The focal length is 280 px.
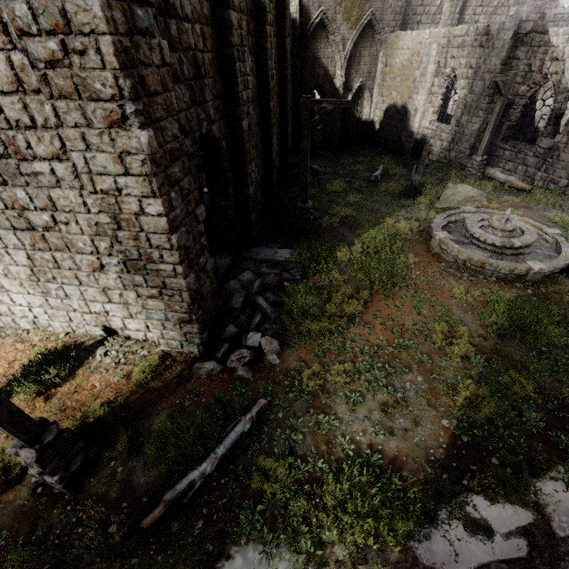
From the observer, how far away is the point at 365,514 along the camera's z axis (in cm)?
439

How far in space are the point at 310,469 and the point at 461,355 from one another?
4301mm

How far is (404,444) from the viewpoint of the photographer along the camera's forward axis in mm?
5289

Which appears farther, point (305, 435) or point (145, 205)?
point (305, 435)

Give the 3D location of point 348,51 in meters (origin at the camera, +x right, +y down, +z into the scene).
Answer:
(4.48, -16.43, 20.03)

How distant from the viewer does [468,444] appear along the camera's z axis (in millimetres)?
5223

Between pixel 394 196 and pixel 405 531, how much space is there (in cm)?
1354

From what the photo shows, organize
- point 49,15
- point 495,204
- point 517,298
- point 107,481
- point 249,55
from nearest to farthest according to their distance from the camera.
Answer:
point 49,15 → point 107,481 → point 517,298 → point 249,55 → point 495,204

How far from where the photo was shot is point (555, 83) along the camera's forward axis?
1289cm

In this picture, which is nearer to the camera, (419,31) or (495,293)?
(495,293)

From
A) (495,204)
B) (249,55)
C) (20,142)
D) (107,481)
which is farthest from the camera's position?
(495,204)

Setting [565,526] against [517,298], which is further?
[517,298]

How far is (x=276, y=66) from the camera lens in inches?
560

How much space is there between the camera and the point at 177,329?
6.71 m

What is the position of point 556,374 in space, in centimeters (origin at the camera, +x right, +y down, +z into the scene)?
(586, 195, 614)

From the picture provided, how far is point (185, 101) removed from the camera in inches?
232

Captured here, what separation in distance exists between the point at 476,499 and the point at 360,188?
1429cm

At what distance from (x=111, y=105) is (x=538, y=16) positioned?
121 ft

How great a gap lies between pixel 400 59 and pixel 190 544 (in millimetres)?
27192

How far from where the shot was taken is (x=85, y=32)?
11.1 feet

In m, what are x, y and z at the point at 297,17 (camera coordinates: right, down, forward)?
(0.78, -16.11, 17.16)

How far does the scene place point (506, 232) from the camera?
9.41 metres

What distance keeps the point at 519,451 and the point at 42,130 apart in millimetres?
9731
